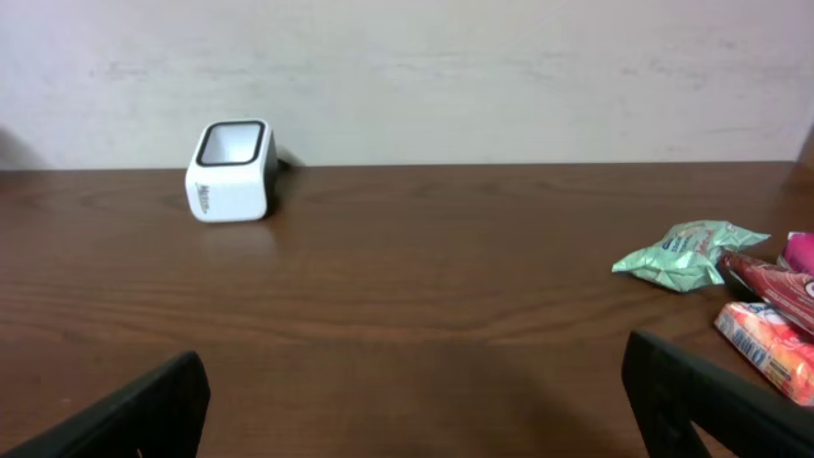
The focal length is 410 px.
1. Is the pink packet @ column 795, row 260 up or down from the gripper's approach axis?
down
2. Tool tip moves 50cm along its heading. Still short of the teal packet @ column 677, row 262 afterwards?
no
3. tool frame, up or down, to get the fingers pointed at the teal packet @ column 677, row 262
down
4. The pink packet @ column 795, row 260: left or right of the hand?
right
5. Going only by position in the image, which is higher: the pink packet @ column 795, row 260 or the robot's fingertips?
the pink packet @ column 795, row 260
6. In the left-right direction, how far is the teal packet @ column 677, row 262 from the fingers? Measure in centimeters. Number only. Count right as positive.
+23.0
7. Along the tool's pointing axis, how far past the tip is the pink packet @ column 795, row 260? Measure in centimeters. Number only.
22.6
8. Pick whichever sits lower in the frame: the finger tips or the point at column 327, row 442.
the point at column 327, row 442
